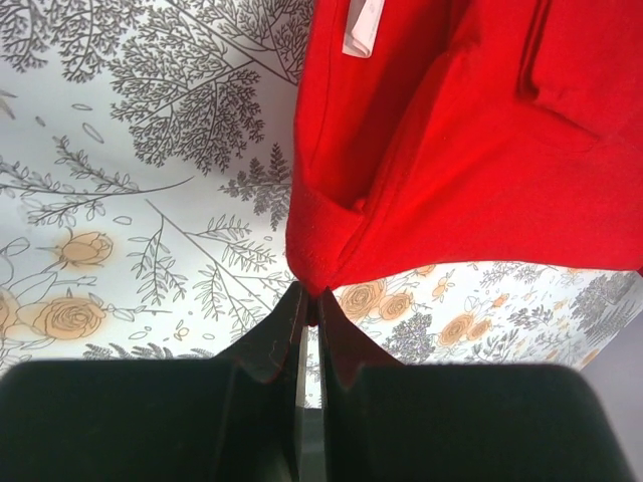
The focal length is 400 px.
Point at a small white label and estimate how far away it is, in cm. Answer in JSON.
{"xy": [369, 22], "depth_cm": 15.0}
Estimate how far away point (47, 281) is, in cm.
16.8
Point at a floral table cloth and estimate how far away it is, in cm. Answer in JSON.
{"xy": [146, 109], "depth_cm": 14.8}
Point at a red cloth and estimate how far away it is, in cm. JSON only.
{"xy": [483, 140], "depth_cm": 21.7}
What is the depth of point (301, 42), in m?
0.161
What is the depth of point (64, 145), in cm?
14.3
